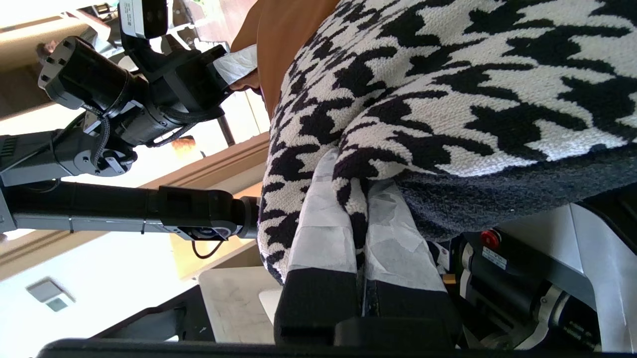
what depth is the point at (x=304, y=168) at
Reply in plain English.
The point at (x=304, y=168) sits 14.5 cm from the camera.
Estimate depth: the point at (x=325, y=144). Reply in plain English.
The estimated depth of the point at (x=325, y=144) from the camera is 14.5 cm.
What depth does the camera see the point at (x=107, y=86) at? Reply in plain English.
In this image, the depth of the point at (x=107, y=86) is roughly 37.3 cm.
Range to the point at (x=243, y=179)? Reply in plain English.
The point at (x=243, y=179) sits 151.3 cm from the camera.
Please report the distance between the lens and the point at (x=184, y=112). Reply in plain English.
From the viewpoint of this photo, the point at (x=184, y=112) is 37.3 cm away.
At what distance from the camera does the point at (x=182, y=116) appear? Reply in plain English.
The camera's distance to the point at (x=182, y=116) comes out to 37.6 cm.
